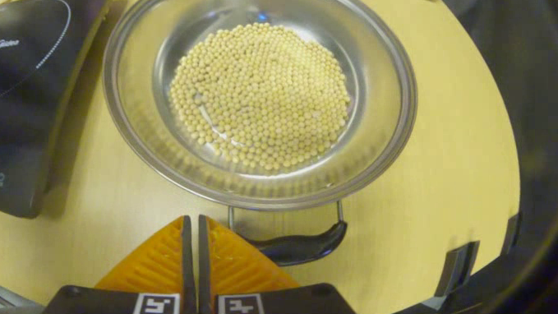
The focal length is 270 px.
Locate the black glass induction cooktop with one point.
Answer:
[12,85]

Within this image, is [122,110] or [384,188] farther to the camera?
[384,188]

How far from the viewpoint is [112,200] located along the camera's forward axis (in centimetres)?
19.9

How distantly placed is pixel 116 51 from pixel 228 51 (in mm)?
128

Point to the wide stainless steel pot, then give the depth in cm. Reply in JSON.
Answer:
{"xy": [259, 85], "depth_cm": 26.3}

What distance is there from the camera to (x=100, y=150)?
0.690 feet

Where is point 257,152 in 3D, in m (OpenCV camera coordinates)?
(-0.019, -0.005, 0.240)

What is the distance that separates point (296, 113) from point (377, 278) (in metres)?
0.209

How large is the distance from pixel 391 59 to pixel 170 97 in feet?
0.761

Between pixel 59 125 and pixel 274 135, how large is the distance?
20.1 cm

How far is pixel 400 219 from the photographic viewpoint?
24.8cm

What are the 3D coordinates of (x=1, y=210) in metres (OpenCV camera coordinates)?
(-0.222, 0.070, 0.125)

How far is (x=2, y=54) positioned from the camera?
0.151 meters

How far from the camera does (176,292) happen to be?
0.078 metres

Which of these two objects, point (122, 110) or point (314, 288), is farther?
point (122, 110)

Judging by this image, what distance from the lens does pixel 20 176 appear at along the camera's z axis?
139 mm

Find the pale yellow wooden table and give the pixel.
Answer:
(456, 142)

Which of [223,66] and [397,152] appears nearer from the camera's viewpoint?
[397,152]

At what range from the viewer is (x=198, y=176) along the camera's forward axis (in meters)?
0.189

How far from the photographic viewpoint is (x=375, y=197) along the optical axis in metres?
0.250
